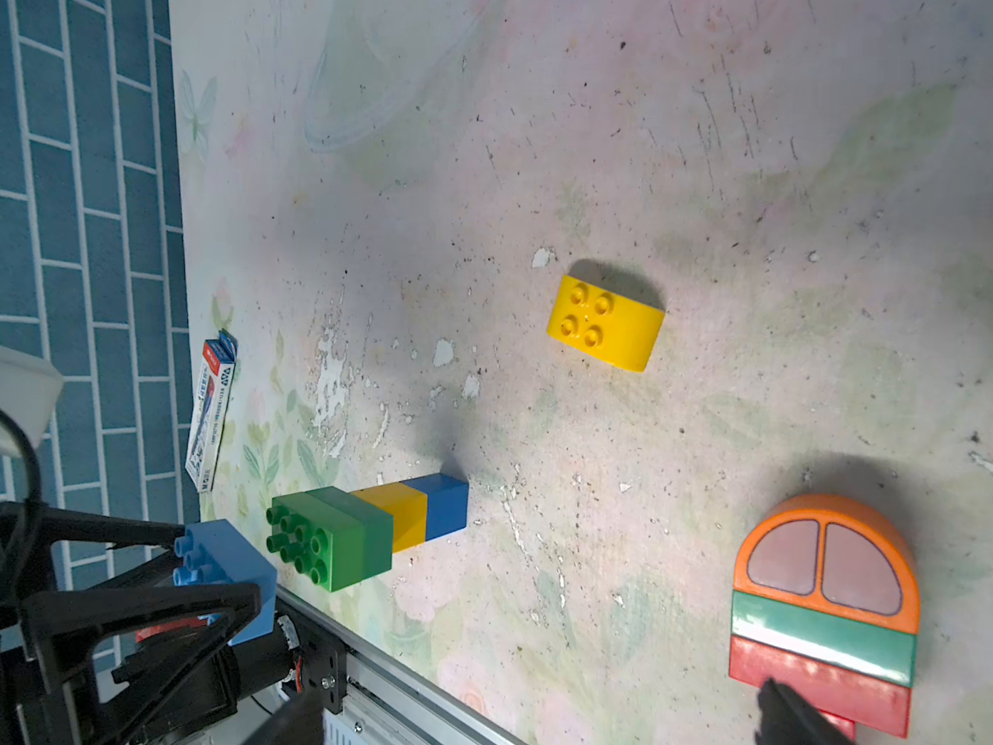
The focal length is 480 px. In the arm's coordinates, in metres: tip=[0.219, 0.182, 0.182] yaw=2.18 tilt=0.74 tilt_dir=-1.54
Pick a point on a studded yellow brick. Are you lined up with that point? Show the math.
Studded yellow brick: pixel (605, 325)
Going straight down, the gripper lands at: (748, 525)
Gap right in the picture ≈ -0.067 m
Gap up in the picture ≈ 0.089 m
Picture right, in the arm's axes = (cos(yaw), sin(yaw)) = (cos(2.18), sin(2.18)) = (-0.572, 0.820)
Picture up, in the arm's axes = (-sin(yaw), cos(yaw)) = (-0.820, -0.572)
Move = gap right × picture right + gap up × picture up = -0.067 × (-0.572, 0.820) + 0.089 × (-0.820, -0.572) = (-0.035, -0.106) m
Goal = tip + move = (0.219, 0.182) + (-0.035, -0.106) = (0.184, 0.076) m
Length of the move = √((-0.035)² + (-0.106)²) = 0.112 m
Lined up (within 0.02 m)? 0.112 ≥ 0.02, so no
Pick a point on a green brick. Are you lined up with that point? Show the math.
Green brick: pixel (857, 645)
Going straight down, the gripper lands at: (748, 525)
Gap right in the picture ≈ 0.046 m
Gap up in the picture ≈ -0.028 m
Picture right, in the arm's axes = (cos(yaw), sin(yaw)) = (cos(2.18), sin(2.18)) = (-0.572, 0.820)
Picture up, in the arm's axes = (-sin(yaw), cos(yaw)) = (-0.820, -0.572)
Move = gap right × picture right + gap up × picture up = 0.046 × (-0.572, 0.820) + (-0.028) × (-0.820, -0.572) = (-0.003, 0.054) m
Goal = tip + move = (0.219, 0.182) + (-0.003, 0.054) = (0.216, 0.236) m
Length of the move = √((-0.003)² + 0.054²) = 0.054 m
Lined up (within 0.02 m)? 0.054 ≥ 0.02, so no
